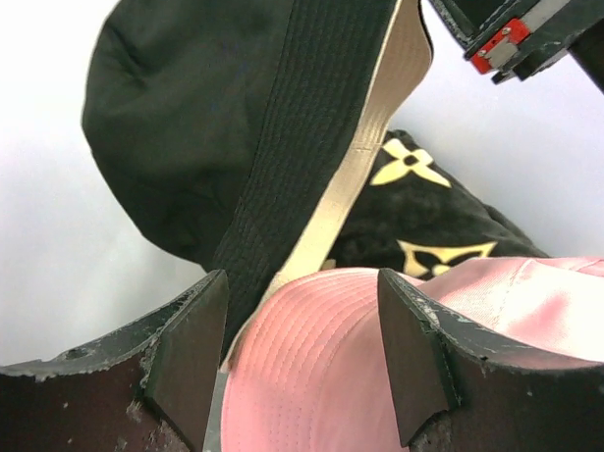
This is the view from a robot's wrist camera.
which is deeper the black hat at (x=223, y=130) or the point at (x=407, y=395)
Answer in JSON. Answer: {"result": "black hat at (x=223, y=130)"}
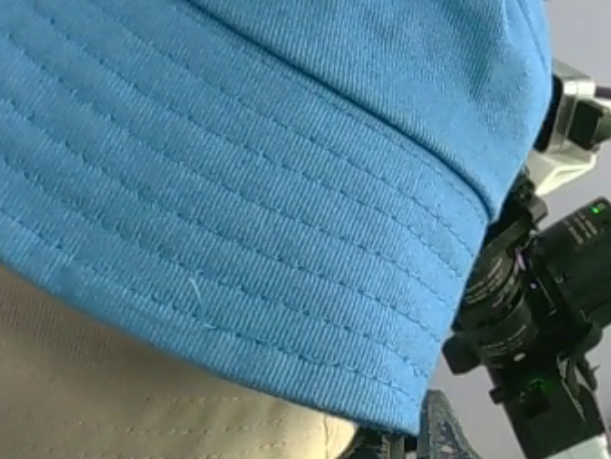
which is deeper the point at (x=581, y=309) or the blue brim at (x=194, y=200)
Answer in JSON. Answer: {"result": "point at (x=581, y=309)"}
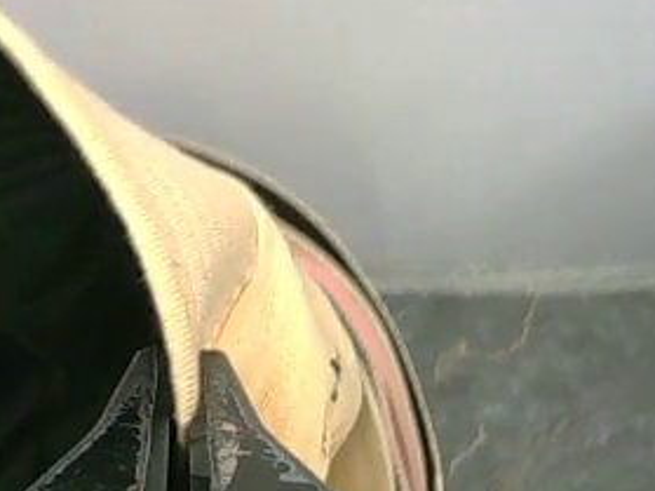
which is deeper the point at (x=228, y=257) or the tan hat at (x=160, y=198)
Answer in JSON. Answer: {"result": "point at (x=228, y=257)"}
